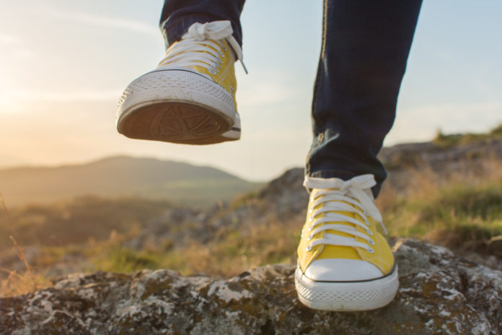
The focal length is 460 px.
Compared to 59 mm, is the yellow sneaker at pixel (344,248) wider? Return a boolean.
true
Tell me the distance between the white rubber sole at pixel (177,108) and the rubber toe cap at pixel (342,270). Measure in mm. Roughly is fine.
227
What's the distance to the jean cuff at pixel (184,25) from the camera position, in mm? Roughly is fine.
506
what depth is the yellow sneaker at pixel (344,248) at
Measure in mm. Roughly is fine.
472
